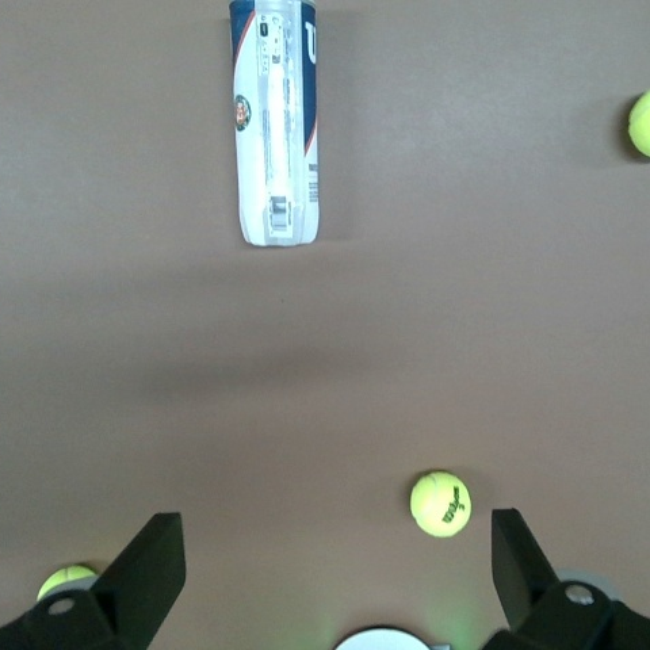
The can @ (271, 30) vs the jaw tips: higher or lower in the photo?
The can @ (271, 30) is higher in the photo.
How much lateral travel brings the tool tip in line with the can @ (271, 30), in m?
Looks like 0.069 metres to the left.
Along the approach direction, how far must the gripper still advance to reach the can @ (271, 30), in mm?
295 millimetres from the fingertips.
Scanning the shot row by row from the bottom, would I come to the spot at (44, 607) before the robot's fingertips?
Yes.
